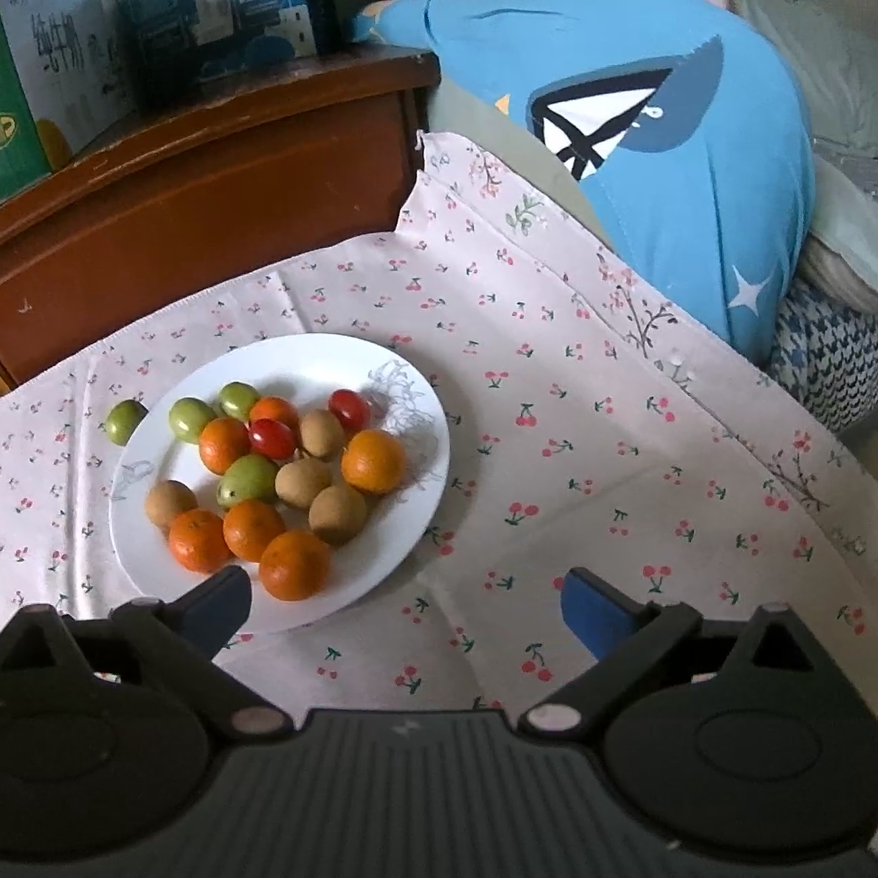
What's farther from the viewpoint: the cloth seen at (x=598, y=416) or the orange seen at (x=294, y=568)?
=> the cloth
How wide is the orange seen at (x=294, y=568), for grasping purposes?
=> 3 cm
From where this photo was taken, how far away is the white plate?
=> 32 cm
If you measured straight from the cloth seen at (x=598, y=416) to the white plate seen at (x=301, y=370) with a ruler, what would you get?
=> 19 cm
